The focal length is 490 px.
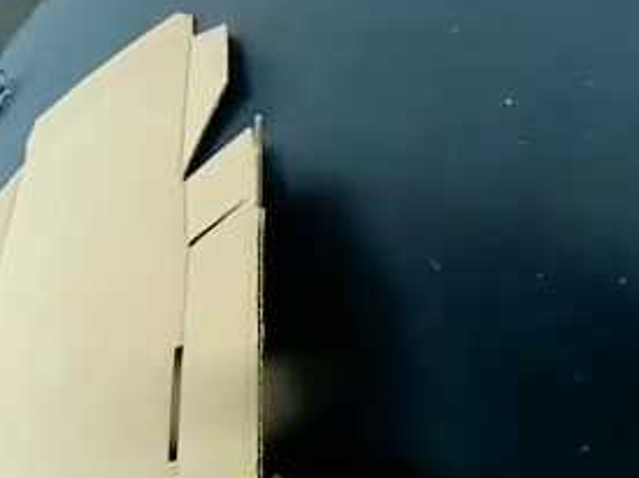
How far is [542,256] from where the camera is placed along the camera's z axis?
0.139 metres

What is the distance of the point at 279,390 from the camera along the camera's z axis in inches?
6.16

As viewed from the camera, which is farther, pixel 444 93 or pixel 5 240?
pixel 5 240

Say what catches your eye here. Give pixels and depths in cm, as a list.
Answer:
- cardboard [96, 312]: 20.5 cm

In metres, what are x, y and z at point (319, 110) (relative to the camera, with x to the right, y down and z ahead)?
(0.001, -0.057, 0.212)

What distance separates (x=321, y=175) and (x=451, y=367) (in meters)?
0.092

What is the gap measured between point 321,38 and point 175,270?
13.8 cm

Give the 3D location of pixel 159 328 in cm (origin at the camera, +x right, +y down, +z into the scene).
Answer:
(-6.2, 3.4, 18.0)

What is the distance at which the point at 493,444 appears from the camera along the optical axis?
0.394 feet

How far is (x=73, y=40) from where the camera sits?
45.5 centimetres

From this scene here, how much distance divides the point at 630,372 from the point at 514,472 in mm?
43

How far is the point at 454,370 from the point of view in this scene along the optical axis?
13.6 cm

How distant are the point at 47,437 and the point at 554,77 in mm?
262

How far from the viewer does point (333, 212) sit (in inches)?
7.16

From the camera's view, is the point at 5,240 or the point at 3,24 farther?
the point at 3,24

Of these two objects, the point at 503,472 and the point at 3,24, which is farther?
the point at 3,24

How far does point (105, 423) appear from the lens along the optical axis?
171 mm

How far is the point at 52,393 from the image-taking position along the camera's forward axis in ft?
0.644
